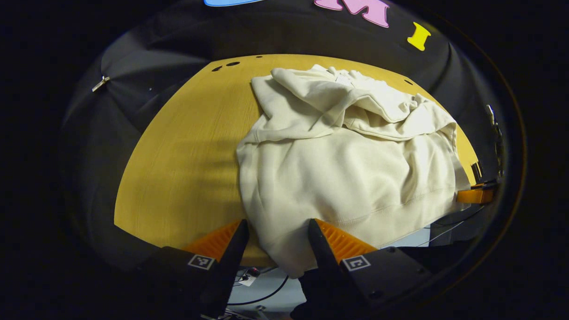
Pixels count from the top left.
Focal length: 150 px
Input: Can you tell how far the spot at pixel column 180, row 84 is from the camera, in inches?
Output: About 19.5 in.
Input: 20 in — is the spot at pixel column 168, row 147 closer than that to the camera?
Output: Yes.
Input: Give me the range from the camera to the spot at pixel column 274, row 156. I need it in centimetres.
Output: About 17.4 cm.
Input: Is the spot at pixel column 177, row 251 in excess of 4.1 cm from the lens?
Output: Yes.
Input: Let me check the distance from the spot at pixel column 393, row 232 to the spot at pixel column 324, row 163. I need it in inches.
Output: About 4.9 in.
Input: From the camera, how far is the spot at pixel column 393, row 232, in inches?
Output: About 4.4 in.
